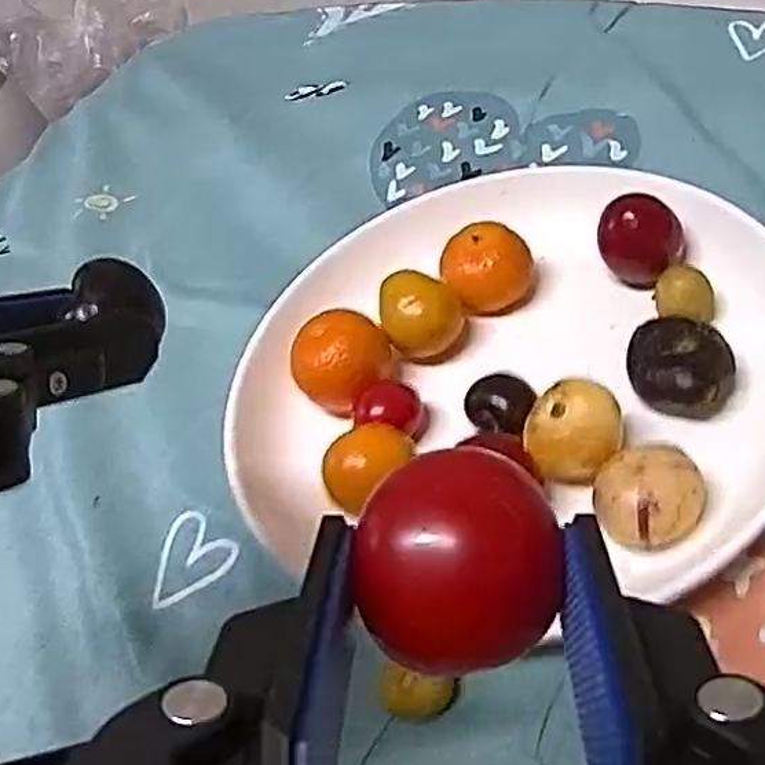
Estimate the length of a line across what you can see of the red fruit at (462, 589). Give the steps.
True size ≈ 3.2 cm
Edges: (432, 452), (481, 670)
Apparent size = √((481 − 432)² + (670 − 452)²) = 223 px
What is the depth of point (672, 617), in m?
0.10
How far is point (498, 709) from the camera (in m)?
0.28
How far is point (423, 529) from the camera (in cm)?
11.0
